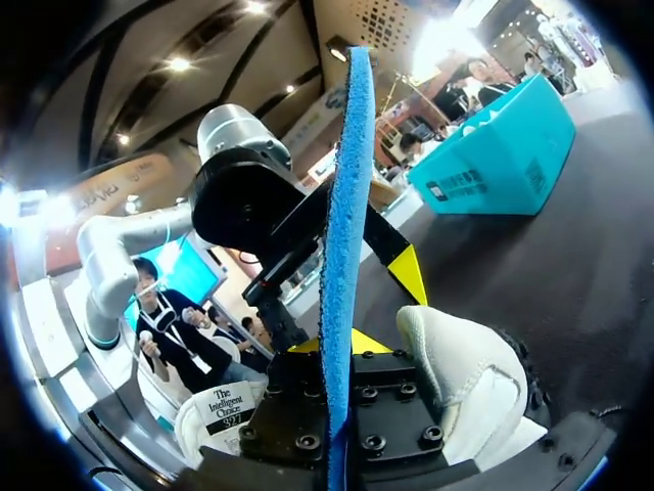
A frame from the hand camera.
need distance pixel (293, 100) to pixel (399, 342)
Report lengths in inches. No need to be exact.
approximately 280 inches

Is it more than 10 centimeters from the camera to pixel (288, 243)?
yes

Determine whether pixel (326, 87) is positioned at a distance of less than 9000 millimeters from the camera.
yes

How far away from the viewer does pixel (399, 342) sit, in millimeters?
approximately 262 millimeters

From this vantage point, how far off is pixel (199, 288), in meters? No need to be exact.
approximately 1.24 meters

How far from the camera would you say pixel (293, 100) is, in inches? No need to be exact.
approximately 210 inches

